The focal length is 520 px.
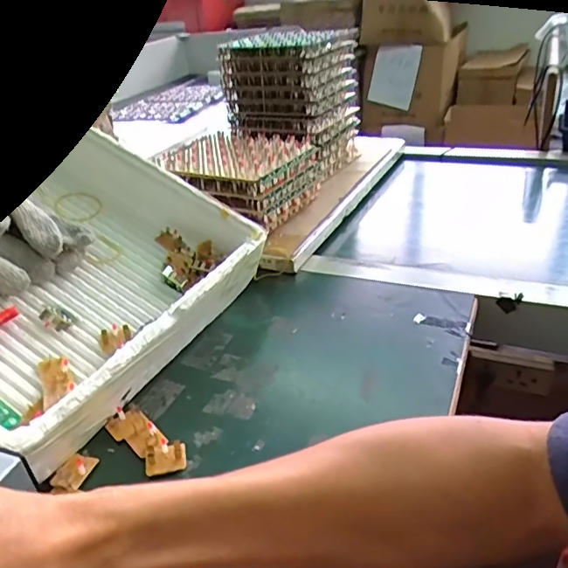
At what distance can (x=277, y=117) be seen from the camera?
2.520ft

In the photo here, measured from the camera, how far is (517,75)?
2.02 meters

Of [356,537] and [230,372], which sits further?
[230,372]

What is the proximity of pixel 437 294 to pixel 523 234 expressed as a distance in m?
0.73

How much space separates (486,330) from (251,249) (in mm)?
267

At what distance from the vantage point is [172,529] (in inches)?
8.58

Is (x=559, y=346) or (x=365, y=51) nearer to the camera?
(x=559, y=346)

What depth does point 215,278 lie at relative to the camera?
486 millimetres

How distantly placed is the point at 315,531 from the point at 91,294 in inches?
14.23

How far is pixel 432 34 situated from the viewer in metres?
1.95

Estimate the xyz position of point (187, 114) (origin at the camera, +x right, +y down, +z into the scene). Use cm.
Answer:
(-23.9, -41.8, 127.6)

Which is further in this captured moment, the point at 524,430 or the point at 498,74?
the point at 498,74

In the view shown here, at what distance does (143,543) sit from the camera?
0.21 m

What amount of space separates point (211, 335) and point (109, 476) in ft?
0.57

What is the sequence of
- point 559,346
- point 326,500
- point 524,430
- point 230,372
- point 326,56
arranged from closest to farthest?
point 326,500 < point 524,430 < point 230,372 < point 559,346 < point 326,56

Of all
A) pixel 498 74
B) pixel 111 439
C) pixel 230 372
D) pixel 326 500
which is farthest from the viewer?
pixel 498 74

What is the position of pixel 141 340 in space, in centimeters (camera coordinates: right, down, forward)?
(-11.6, 4.6, 41.8)

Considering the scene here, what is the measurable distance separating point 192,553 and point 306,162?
53.0 cm

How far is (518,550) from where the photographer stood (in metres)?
0.27

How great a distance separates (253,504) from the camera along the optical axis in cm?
23.3

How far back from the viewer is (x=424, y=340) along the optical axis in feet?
1.67

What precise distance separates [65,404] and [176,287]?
19.7 cm

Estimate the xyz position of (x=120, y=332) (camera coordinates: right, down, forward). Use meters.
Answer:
(-0.152, 0.045, 0.479)
